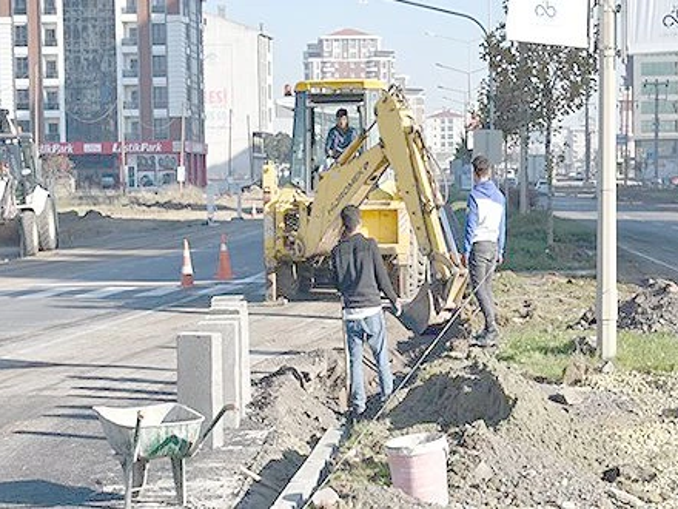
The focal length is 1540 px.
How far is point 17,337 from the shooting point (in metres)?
20.1

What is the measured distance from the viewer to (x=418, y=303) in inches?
702

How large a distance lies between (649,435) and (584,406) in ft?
4.41

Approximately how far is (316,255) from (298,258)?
39cm

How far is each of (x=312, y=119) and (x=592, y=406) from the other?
13013 millimetres

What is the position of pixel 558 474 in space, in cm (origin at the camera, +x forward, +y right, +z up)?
(925, 133, -133)

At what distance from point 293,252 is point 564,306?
4.56 m

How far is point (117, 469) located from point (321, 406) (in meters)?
3.51

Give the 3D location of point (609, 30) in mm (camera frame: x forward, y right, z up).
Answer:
(14714, 2600, 2156)

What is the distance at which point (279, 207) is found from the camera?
23801 mm

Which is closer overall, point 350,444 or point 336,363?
point 350,444

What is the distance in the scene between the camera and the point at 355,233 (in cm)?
1295

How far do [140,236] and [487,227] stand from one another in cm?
3804

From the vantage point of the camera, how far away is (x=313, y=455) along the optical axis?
35.1 feet

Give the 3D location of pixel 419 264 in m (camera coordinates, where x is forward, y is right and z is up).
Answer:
(23.69, 1.25, -0.15)

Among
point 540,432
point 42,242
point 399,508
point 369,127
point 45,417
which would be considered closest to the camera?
point 399,508

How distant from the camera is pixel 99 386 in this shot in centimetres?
1503

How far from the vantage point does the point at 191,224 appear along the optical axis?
63.8m

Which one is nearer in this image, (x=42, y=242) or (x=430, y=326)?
(x=430, y=326)

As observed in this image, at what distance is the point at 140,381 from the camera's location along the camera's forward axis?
15248mm

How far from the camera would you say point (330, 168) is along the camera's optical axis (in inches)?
868

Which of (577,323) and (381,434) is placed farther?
(577,323)

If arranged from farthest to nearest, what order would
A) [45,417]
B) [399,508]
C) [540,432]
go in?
1. [45,417]
2. [540,432]
3. [399,508]
